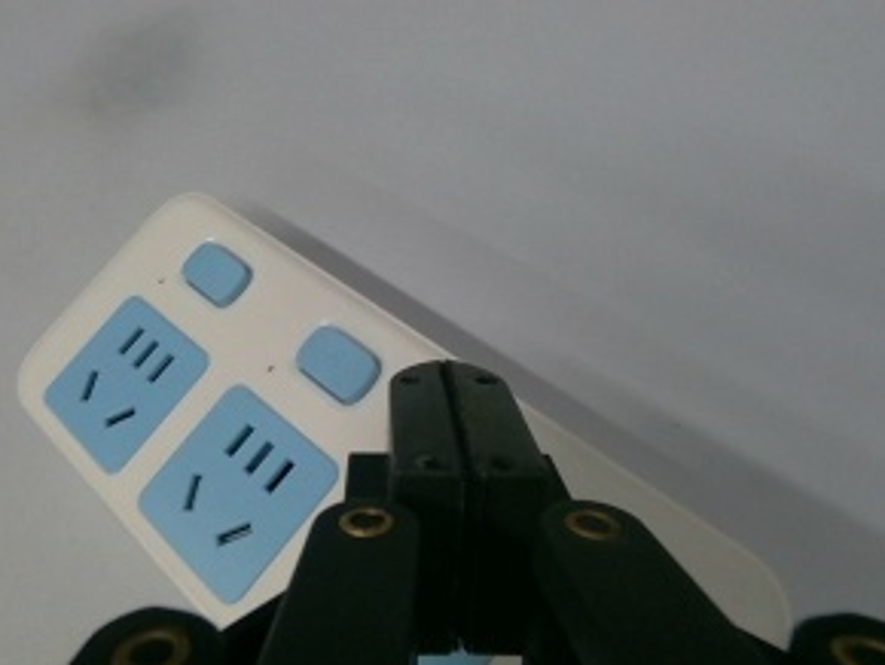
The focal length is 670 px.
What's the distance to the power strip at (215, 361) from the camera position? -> 0.148 meters
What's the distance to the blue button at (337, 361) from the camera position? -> 0.137 meters
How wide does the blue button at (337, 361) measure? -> 0.011 meters
